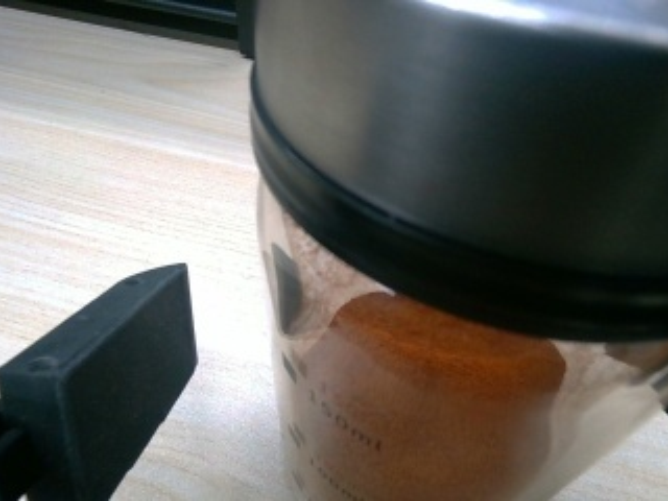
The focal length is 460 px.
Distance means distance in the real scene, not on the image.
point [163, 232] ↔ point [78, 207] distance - 6.1 centimeters
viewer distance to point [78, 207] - 30.0 centimeters
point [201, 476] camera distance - 19.3 centimeters
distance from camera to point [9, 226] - 28.8 centimeters
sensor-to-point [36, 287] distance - 25.8 centimeters
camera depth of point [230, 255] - 27.7 centimeters
